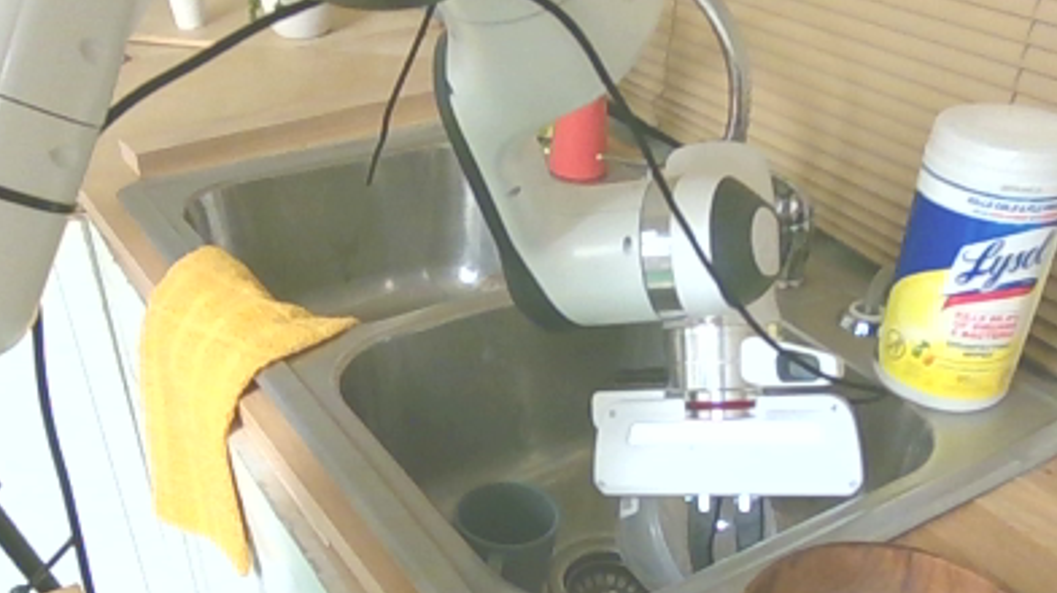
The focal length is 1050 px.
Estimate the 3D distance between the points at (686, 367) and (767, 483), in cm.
10.3
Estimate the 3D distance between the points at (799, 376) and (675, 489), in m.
0.125
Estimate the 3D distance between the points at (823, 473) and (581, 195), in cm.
26.0
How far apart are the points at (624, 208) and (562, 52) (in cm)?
19.3
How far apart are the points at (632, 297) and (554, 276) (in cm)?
5.4
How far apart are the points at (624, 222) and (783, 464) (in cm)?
21.7
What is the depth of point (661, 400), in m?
0.784
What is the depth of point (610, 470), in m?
0.803
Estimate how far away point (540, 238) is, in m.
0.680
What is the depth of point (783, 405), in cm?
74.3
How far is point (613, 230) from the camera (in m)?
0.670
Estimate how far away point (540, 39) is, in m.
0.479
